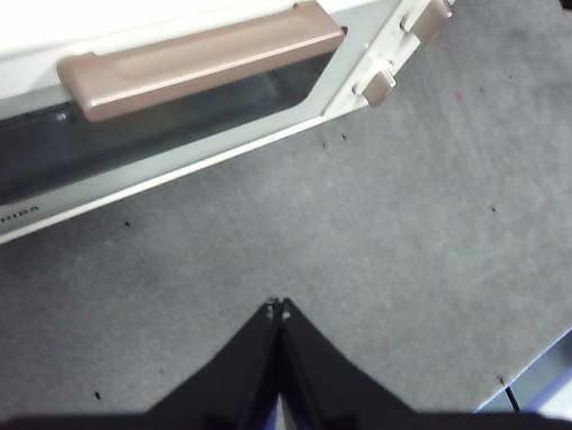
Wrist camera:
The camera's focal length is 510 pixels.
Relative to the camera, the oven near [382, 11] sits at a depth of 323 mm.
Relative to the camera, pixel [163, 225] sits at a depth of 395 mm.
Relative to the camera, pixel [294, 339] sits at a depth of 104 mm.
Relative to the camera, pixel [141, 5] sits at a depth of 212 mm.
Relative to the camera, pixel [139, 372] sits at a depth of 347 mm.
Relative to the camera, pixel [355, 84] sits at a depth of 415 mm.
